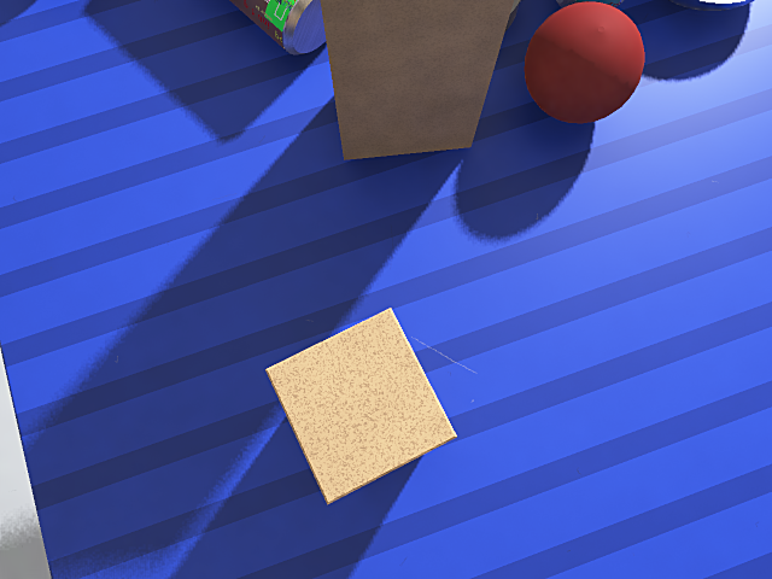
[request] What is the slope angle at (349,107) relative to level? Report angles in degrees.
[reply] 90
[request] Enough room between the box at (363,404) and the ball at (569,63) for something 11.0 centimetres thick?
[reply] Yes
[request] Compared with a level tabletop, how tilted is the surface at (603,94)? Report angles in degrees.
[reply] 62
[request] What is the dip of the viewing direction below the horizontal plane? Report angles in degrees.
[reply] 77
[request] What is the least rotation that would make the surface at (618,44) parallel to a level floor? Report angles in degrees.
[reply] 21
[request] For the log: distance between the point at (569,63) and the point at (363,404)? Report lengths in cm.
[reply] 22.2
